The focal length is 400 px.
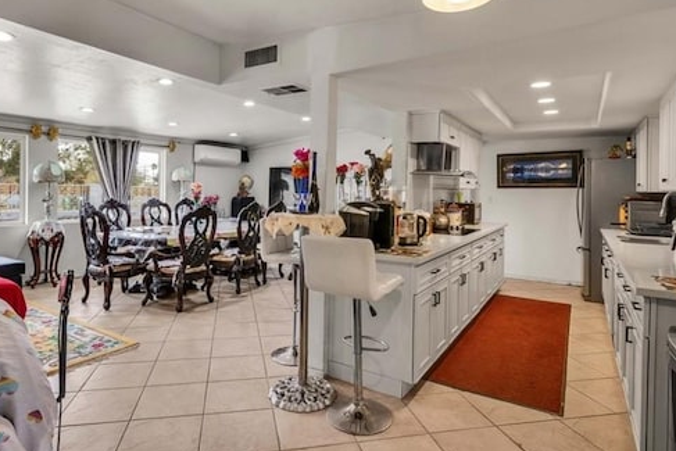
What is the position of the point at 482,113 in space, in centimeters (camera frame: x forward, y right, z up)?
(430, 152, 120)

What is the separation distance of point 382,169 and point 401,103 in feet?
3.02

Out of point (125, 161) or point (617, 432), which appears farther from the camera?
point (125, 161)

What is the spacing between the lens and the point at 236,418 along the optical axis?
230 cm

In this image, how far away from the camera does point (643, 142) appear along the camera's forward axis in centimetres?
444

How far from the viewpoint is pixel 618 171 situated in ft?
16.0

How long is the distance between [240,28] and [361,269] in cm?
194

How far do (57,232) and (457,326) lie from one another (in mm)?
4975

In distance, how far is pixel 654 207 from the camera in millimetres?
3958

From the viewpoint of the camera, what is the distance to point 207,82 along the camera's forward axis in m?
3.10

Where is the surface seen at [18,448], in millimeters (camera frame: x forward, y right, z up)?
(1147, -914, -636)

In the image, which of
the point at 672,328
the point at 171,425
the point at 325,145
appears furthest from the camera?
the point at 325,145

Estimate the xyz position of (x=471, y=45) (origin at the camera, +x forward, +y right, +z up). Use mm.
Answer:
(2316, 763, 1045)

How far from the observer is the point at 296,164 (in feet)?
8.67

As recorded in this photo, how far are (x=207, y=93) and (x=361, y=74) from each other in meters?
2.02

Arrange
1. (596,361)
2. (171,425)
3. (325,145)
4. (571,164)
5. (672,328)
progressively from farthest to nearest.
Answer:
1. (571,164)
2. (596,361)
3. (325,145)
4. (171,425)
5. (672,328)

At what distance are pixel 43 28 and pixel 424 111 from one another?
332cm

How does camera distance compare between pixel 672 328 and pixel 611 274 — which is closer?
pixel 672 328

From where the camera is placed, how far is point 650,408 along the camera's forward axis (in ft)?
6.19

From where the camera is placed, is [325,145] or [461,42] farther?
[325,145]

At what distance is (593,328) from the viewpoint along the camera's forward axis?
13.3ft

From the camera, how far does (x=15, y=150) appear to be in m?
5.04

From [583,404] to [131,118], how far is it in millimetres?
5512
